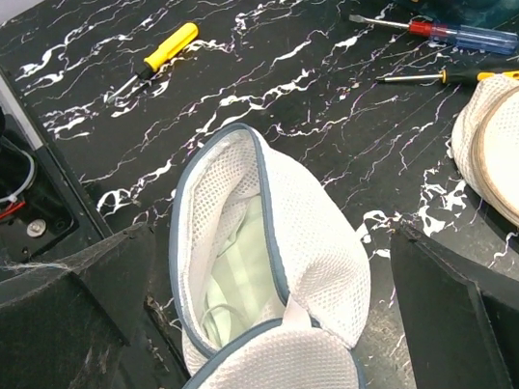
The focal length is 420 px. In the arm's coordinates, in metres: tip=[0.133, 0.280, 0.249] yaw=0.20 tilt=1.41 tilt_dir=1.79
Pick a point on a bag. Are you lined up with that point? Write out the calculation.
Bag: pixel (250, 198)
Going straight down, the gripper lands at: (306, 319)
Error right in the picture ≈ -0.051 m
Error up in the picture ≈ 0.116 m
Picture right, in the arm's axes = (cos(yaw), sin(yaw)) = (cos(0.20), sin(0.20)) = (0.980, 0.199)
Picture up, in the arm's axes = (-sin(yaw), cos(yaw)) = (-0.199, 0.980)
Move = error right * picture right + error up * picture up = -0.051 * (0.980, 0.199) + 0.116 * (-0.199, 0.980) = (-0.073, 0.104) m
New position = tip + move = (0.133, 0.280) + (-0.073, 0.104) = (0.060, 0.384) m
Distance to move = sqrt((-0.073)^2 + 0.104^2) = 0.127 m
Lined up (within 0.02 m)? 0.127 >= 0.02, so no
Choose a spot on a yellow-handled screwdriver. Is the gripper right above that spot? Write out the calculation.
Yellow-handled screwdriver: pixel (184, 35)
Going straight down, the gripper lands at: (306, 319)
Error right in the picture ≈ -0.149 m
Error up in the picture ≈ 0.370 m
Picture right, in the arm's axes = (cos(yaw), sin(yaw)) = (cos(0.20), sin(0.20)) = (0.980, 0.199)
Picture up, in the arm's axes = (-sin(yaw), cos(yaw)) = (-0.199, 0.980)
Move = error right * picture right + error up * picture up = -0.149 * (0.980, 0.199) + 0.370 * (-0.199, 0.980) = (-0.220, 0.333) m
New position = tip + move = (0.133, 0.280) + (-0.220, 0.333) = (-0.087, 0.613) m
Distance to move = sqrt((-0.220)^2 + 0.333^2) = 0.399 m
Lined up (within 0.02 m)? 0.399 >= 0.02, so no
